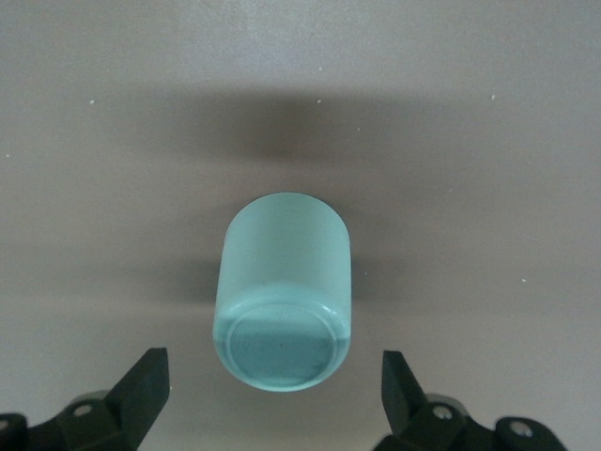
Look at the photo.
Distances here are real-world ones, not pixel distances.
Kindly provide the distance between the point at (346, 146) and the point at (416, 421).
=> 0.135m
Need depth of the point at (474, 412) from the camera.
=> 0.279m
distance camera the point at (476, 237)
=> 0.217m
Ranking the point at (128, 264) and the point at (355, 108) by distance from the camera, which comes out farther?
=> The point at (128, 264)
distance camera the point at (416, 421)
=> 0.102m
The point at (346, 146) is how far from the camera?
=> 0.194m
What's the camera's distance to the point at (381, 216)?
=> 0.211m
